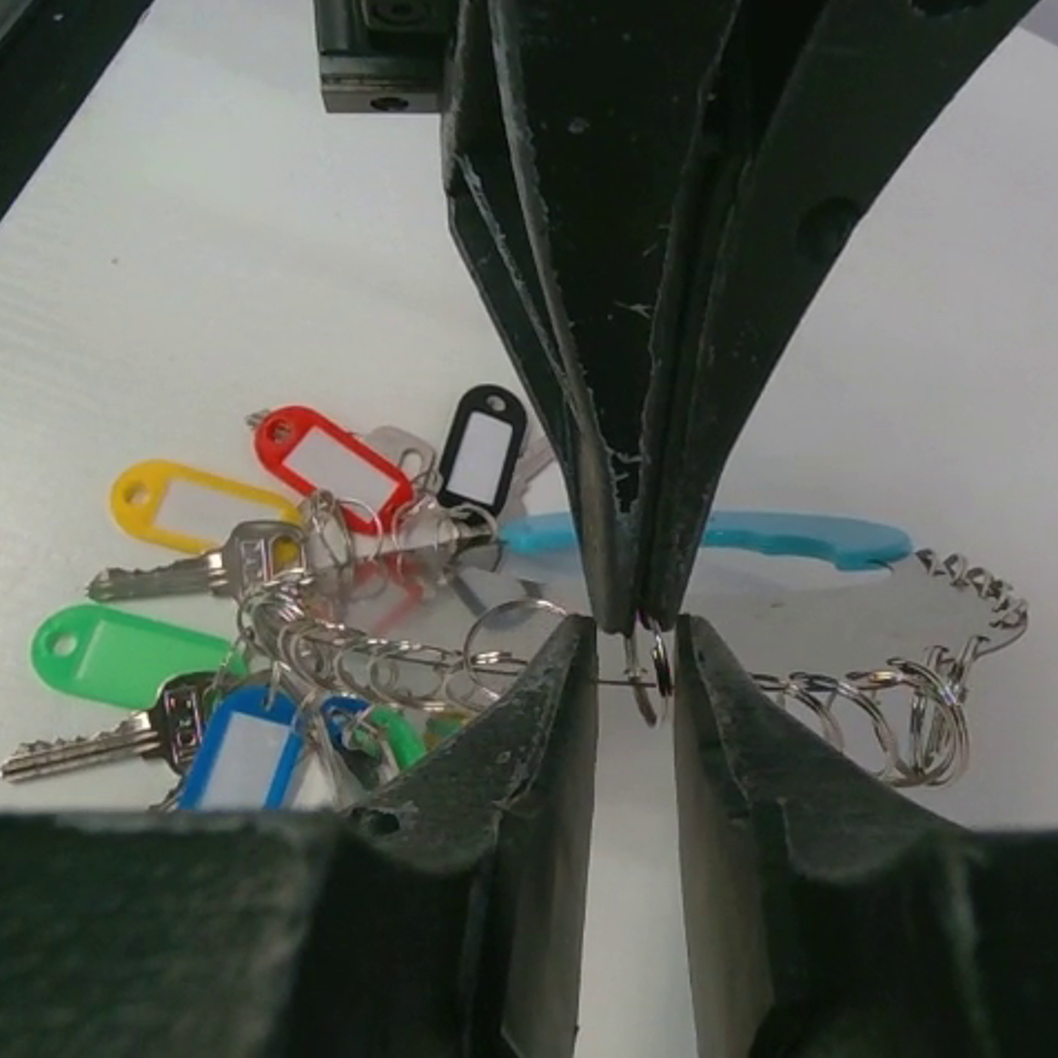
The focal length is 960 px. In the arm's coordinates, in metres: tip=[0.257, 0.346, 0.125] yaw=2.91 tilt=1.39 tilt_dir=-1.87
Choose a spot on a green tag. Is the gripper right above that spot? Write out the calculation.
Green tag: at (109, 653)
Going straight down, the gripper lands at: (481, 796)
Gap right in the picture ≈ -0.094 m
Gap up in the picture ≈ 0.026 m
Picture right, in the arm's axes = (cos(yaw), sin(yaw)) = (cos(2.91), sin(2.91)) = (-0.973, 0.230)
Picture up, in the arm's axes = (-sin(yaw), cos(yaw)) = (-0.230, -0.973)
Move = gap right · picture right + gap up · picture up = -0.094 · (-0.973, 0.230) + 0.026 · (-0.230, -0.973) = (0.085, -0.047) m
Target = tip + move = (0.257, 0.346) + (0.085, -0.047) = (0.342, 0.299) m
Length of the move = √(0.085² + (-0.047)²) = 0.097 m
Lined up (within 0.02 m)? 0.097 ≥ 0.02, so no
